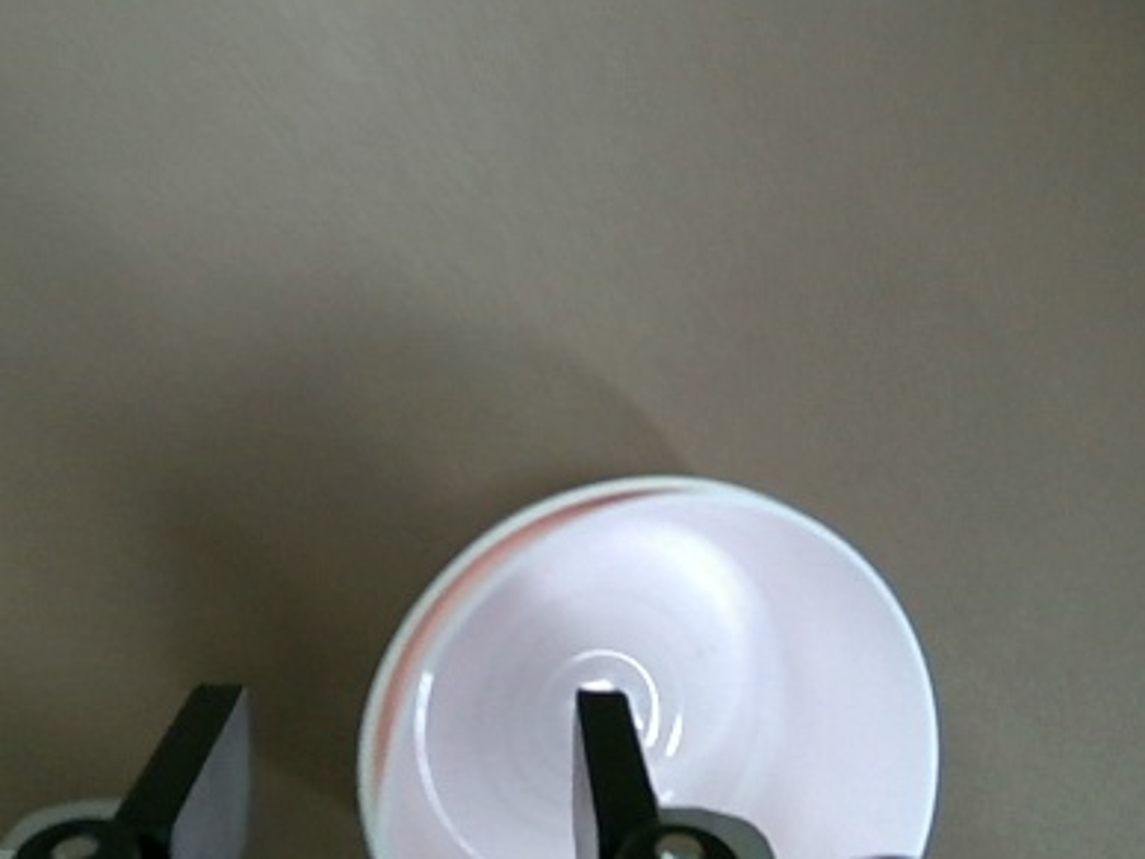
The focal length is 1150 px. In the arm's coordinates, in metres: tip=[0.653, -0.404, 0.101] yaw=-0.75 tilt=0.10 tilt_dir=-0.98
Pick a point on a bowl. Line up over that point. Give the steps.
Bowl: at (736, 603)
Spot straight below the gripper: (393, 538)
Error right in the picture ≈ 0.073 m
Error up in the picture ≈ -0.011 m
Picture right, in the arm's axes = (cos(yaw), sin(yaw)) = (cos(-0.75), sin(-0.75)) = (0.732, -0.682)
Picture up, in the arm's axes = (-sin(yaw), cos(yaw)) = (0.682, 0.732)
Move = error right · picture right + error up · picture up = 0.073 · (0.732, -0.682) + (-0.011) · (0.682, 0.732) = (0.046, -0.058) m
Goal = tip + move = (0.653, -0.404) + (0.046, -0.058) = (0.699, -0.462) m
Distance to move = √(0.046² + (-0.058)²) = 0.074 m
Lined up to begin with (within 0.02 m)? 0.074 ≥ 0.02, so no
